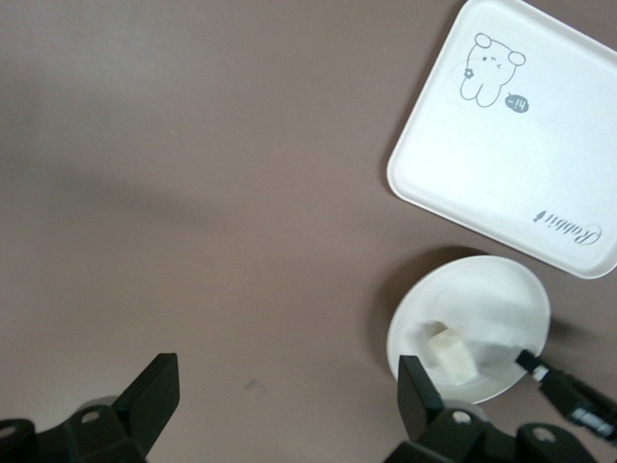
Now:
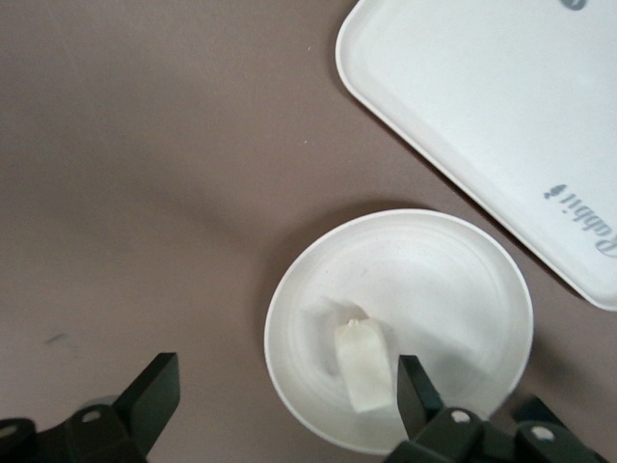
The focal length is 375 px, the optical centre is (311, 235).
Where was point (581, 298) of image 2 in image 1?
[575, 276]
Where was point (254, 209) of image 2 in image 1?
[356, 277]
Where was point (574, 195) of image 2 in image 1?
[552, 215]
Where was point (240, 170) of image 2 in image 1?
[343, 257]
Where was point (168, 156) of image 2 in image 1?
[297, 261]
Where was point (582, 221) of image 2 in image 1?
[562, 228]
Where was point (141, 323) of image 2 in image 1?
[300, 362]
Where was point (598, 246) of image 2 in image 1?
[576, 241]
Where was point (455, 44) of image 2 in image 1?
[456, 151]
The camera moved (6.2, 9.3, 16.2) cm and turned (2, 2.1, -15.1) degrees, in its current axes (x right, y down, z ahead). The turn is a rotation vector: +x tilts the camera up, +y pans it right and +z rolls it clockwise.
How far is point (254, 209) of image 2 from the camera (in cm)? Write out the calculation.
Match in image 1: (356, 277)
Lens distortion: small
Corrected for the turn = (356, 277) rotated by (-2, -2.1, 15.1) degrees = (328, 299)
Shift in y = 299 - 209 = 90 px
Pixels from centre = 299 - 235 = 64 px
Depth = (focal length · move down - pixels from centre · move ahead) / shift = (375 · 9.3 - 64 · 16.2) / 90 = (3487.5 - 1036.8) / 90 = 2450.7 / 90 = 27.2 cm
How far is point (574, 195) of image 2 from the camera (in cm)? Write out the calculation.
Match in image 1: (552, 215)
Lens distortion: small
Corrected for the turn = (552, 215) rotated by (-2, -2.1, 15.1) degrees = (529, 289)
Shift in y = 289 - 195 = 94 px
Pixels from centre = 289 - 235 = 54 px
Depth = (focal length · move down - pixels from centre · move ahead) / shift = (375 · 9.3 - 54 · 16.2) / 94 = (3487.5 - 874.8) / 94 = 2612.7 / 94 = 27.8 cm
